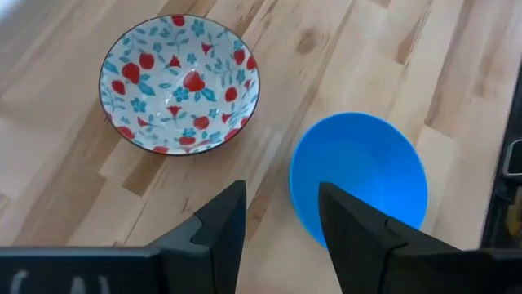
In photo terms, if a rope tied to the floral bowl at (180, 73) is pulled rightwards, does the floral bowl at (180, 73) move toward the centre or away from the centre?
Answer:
Toward the centre
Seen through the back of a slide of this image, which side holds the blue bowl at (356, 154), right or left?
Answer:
Left
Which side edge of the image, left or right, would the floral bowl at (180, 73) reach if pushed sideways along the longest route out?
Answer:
Right
